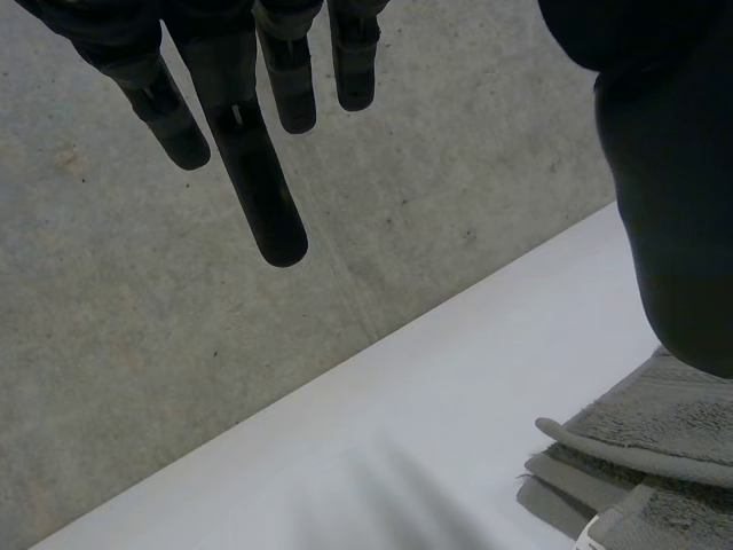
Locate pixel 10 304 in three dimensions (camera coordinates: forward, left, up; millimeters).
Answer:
(542, 434, -31)

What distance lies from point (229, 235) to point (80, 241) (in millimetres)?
182

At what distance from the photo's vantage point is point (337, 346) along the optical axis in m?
0.662

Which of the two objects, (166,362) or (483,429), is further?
(166,362)

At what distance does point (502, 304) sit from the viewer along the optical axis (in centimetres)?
55.8

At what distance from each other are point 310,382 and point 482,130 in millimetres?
481

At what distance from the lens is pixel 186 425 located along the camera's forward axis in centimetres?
60.2

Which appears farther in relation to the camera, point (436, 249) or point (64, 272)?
point (436, 249)

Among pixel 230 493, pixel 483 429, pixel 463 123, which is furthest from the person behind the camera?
pixel 463 123

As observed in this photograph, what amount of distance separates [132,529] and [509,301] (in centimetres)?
48.3

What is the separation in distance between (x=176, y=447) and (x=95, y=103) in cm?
45.9

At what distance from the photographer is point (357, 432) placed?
41.2 centimetres

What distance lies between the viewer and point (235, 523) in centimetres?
36.4

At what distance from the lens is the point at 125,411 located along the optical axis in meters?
0.580

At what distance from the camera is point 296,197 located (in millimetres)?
643

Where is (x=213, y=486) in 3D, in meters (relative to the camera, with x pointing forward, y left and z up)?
(0.454, 0.157, -0.211)

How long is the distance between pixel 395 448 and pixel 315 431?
134 millimetres

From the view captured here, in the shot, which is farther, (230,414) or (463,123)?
(463,123)

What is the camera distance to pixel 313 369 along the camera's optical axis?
0.651 metres

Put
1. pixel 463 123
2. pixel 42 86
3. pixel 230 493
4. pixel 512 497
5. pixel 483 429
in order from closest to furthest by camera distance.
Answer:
pixel 512 497 < pixel 483 429 < pixel 230 493 < pixel 42 86 < pixel 463 123

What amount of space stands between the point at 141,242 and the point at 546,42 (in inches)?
28.53

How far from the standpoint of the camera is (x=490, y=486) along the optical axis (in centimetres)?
26.3

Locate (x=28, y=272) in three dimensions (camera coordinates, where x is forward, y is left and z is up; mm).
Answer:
(547, 417, 8)
